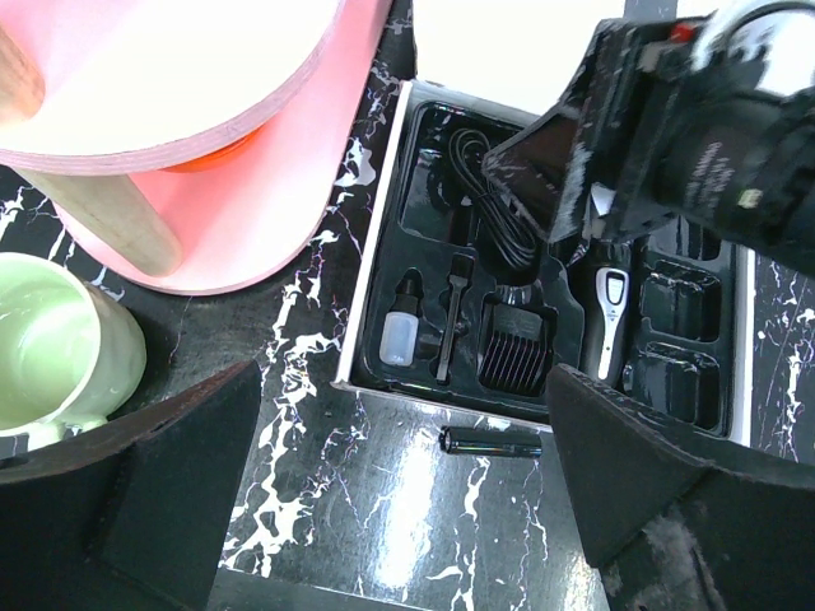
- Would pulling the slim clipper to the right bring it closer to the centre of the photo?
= no
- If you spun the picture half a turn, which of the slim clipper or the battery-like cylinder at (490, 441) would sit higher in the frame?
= the battery-like cylinder
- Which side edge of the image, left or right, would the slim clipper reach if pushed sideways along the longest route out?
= left
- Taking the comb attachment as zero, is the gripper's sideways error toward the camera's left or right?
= left
